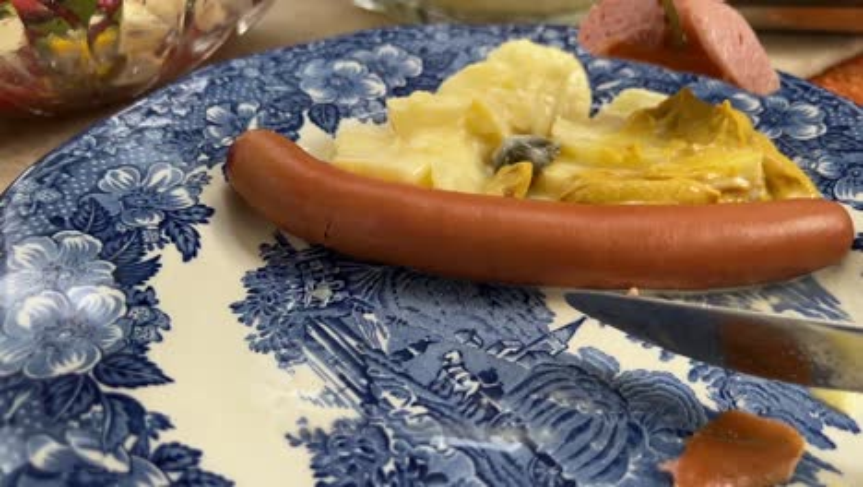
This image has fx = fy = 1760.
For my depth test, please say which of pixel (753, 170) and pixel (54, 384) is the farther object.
pixel (753, 170)
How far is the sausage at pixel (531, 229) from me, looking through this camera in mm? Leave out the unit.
427
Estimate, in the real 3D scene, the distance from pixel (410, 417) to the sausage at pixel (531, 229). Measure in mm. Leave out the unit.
60
